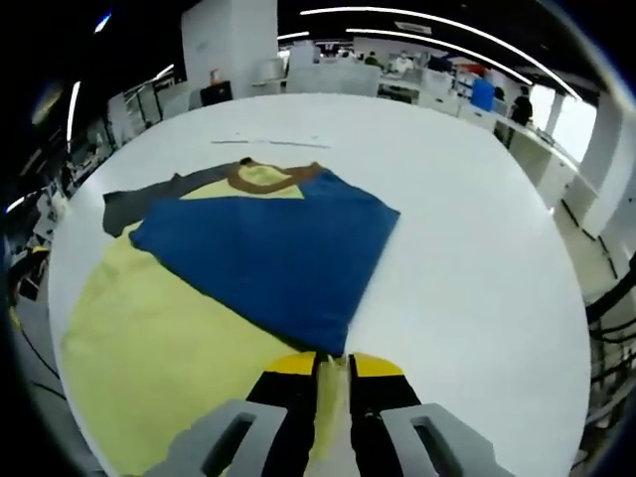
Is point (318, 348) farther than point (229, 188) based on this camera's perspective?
No

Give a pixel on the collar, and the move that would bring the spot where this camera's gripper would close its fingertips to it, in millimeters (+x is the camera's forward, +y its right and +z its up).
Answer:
(263, 175), offset (125, -99, 161)

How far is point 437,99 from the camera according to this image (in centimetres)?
137.9

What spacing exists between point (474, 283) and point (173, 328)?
260 millimetres

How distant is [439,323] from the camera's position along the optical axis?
0.447 feet

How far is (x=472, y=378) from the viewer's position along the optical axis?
0.107 m

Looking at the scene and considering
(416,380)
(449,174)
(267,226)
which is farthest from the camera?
(449,174)

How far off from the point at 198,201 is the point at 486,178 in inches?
17.91

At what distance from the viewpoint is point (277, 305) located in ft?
0.465

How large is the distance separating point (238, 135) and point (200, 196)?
0.819 feet

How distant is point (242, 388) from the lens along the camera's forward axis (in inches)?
4.28

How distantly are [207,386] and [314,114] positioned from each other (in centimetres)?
58.6

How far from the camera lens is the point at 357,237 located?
0.181 m

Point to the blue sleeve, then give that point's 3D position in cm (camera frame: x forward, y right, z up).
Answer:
(274, 254), at (16.9, -4.6, 0.1)

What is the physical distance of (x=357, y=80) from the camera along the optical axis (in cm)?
68.5

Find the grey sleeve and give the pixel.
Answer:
(149, 199)

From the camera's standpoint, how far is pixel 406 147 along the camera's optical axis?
328mm

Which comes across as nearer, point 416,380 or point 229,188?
point 416,380

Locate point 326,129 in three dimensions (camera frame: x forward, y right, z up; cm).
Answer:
(37.7, -0.9, 25.9)

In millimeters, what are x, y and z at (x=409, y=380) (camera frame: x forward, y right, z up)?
(113, 51, -80)
